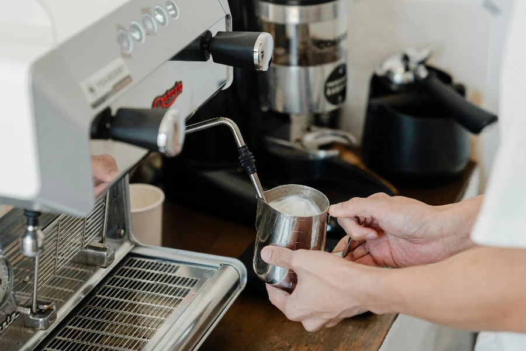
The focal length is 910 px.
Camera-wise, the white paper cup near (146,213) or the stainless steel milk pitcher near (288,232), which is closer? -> The stainless steel milk pitcher, by the look of it.
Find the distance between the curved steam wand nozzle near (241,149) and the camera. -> 1058 millimeters from the camera.
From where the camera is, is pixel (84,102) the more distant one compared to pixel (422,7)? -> nope
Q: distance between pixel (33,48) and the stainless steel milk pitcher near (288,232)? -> 377 millimeters or so.
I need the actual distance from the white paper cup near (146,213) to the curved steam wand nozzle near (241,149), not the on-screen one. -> It comes to 298 millimeters.
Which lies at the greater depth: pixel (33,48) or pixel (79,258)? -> Farther: pixel (79,258)
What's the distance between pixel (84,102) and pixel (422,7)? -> I get 1048 millimeters.
